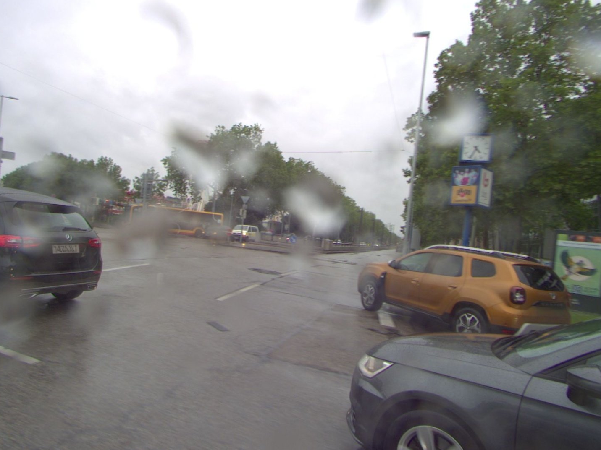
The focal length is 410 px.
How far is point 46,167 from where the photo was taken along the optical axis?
197 ft

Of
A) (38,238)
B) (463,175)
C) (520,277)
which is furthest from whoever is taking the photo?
(463,175)

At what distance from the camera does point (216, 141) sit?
60.9 m

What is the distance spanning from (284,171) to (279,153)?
547 centimetres

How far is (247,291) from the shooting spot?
9426mm

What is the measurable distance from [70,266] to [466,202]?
42.5ft

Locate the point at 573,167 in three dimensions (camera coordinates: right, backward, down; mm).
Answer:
(13688, -22197, -2792)

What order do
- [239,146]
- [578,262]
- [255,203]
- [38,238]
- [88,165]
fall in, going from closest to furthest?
[38,238]
[578,262]
[88,165]
[239,146]
[255,203]

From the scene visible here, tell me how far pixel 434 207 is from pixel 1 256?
80.4 ft

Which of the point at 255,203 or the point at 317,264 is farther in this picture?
the point at 255,203

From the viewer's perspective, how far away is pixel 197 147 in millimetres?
57239

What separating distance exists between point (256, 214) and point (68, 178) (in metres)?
31.4

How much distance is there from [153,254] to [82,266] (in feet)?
29.5

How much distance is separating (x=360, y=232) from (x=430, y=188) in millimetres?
43824

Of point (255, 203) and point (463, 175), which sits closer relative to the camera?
point (463, 175)

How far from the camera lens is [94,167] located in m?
60.3

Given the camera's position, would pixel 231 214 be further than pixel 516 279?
Yes

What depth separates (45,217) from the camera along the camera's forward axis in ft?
15.9

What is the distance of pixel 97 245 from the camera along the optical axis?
5160 millimetres

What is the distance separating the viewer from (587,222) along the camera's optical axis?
34.0m

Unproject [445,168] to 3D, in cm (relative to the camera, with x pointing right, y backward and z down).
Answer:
(795, -2379, -301)

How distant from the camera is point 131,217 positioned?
147 ft

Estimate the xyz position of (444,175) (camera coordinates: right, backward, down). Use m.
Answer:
(8.00, -24.05, -2.66)
